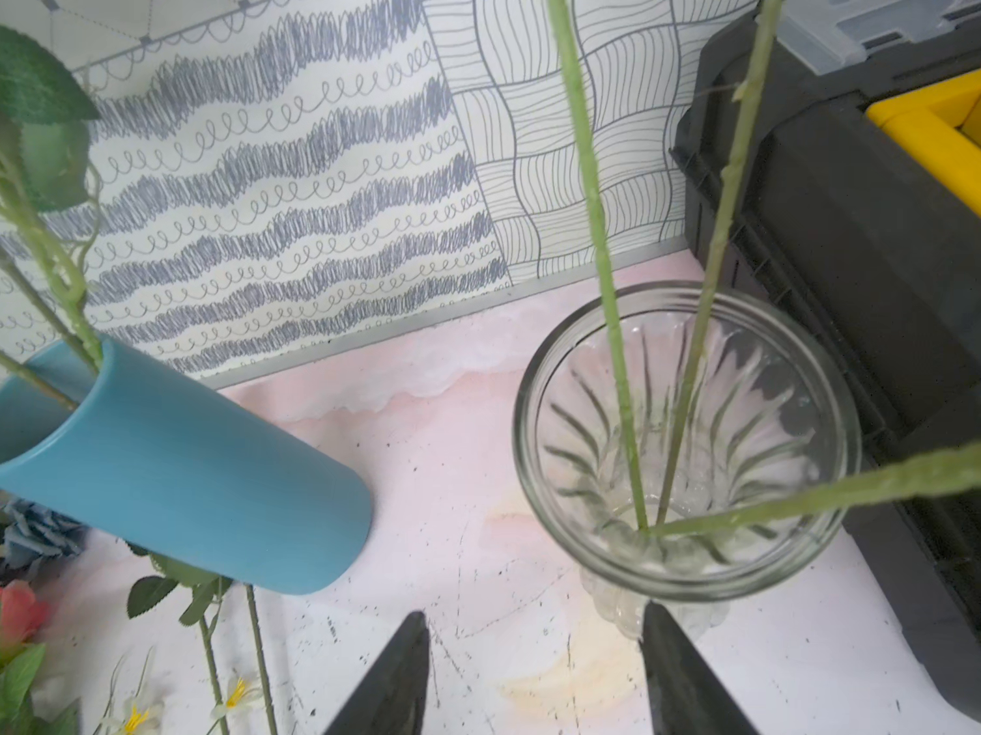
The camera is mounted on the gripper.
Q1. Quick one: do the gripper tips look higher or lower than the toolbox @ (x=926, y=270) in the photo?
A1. Lower.

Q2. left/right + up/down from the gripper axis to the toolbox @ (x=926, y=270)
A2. Right by 6.6 inches / up by 1.8 inches.

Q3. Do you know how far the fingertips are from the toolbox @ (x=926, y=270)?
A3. 8.4 inches.

